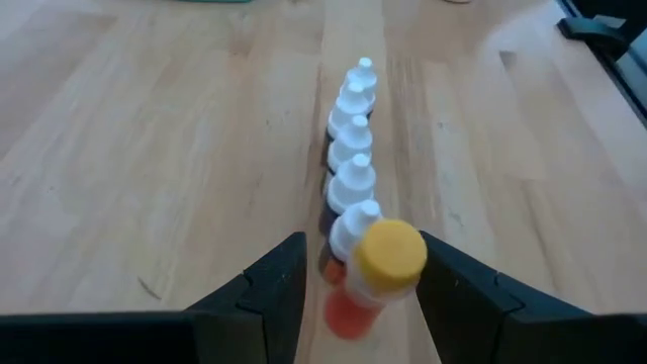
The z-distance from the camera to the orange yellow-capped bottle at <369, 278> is 78 mm.
